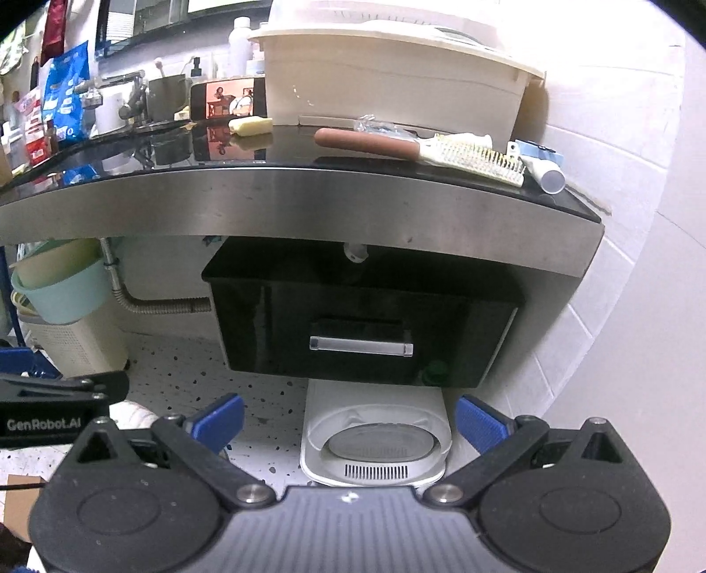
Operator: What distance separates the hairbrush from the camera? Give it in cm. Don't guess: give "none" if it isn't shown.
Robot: 29.7cm
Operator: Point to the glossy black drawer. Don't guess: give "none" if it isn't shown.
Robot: (362, 326)
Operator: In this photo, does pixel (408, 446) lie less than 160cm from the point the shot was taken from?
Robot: Yes
